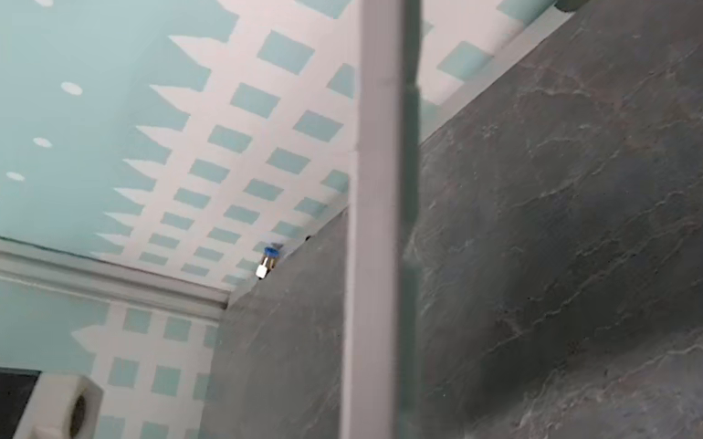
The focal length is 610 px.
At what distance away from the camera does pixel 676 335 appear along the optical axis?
7.49 inches

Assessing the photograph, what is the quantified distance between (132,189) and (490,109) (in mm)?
384

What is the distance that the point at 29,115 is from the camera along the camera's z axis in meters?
0.49

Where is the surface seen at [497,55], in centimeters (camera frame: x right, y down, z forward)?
(8.9, -9.4, 36.2)

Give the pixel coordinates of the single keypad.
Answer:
(382, 99)

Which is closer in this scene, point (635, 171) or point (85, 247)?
point (635, 171)

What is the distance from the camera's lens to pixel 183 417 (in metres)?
0.77

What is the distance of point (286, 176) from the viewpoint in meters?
0.53

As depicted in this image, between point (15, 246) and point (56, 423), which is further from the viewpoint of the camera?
point (15, 246)

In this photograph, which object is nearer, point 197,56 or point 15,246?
point 197,56

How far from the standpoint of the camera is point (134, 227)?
0.66 meters

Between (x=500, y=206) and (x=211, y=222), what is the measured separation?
400mm

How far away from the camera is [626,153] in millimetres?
225

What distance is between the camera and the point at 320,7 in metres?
0.35

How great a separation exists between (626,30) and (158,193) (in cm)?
45.7

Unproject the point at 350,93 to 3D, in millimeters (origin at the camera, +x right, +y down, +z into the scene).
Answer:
(0, -83, 418)

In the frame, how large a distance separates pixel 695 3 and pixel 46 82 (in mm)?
421

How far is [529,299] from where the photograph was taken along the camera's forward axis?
25.6 cm
